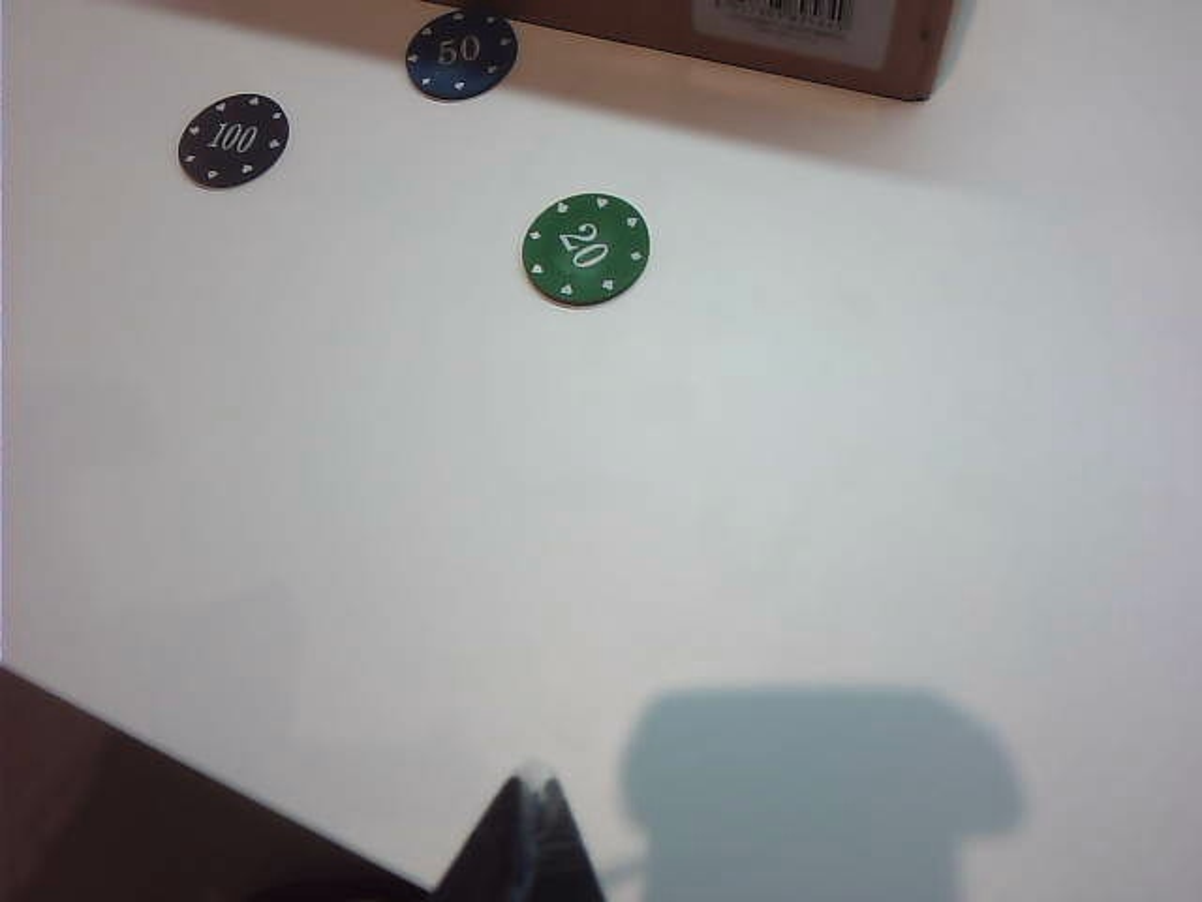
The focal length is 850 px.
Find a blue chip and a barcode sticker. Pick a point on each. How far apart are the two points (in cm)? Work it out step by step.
Blue chip: at (464, 51), depth ≈ 29.6 cm
Barcode sticker: at (849, 32), depth ≈ 25.0 cm
Difference across the image ≈ 12.1 cm
Depth difference = 29.6 − 25.0 = 4.6 cm
Total distance = √(difference across the image² + depth difference²) = √(12.1² + 4.6²) = 12.9 cm
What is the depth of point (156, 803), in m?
0.215
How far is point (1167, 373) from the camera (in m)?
0.221
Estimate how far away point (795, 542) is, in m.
0.217
